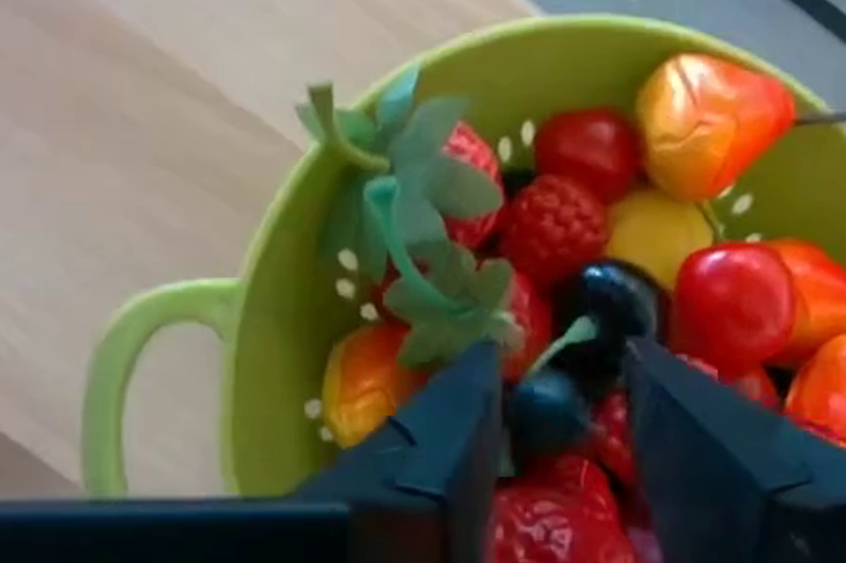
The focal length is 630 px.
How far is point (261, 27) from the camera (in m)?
0.192
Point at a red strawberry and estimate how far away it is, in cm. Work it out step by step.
Position in the image: (554, 225)
Edge pixels: (518, 195), (584, 262)
Size in the image = √((584 - 518)² + (262 - 195)²) = 94 px
True size ≈ 2.0 cm
Depth = focal length · true size / size in the image = 630 · 2.0 / 94 = 13.4 cm
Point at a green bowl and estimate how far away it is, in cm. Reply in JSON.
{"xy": [533, 67], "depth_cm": 13.4}
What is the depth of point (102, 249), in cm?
17.2
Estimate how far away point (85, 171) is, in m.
0.175
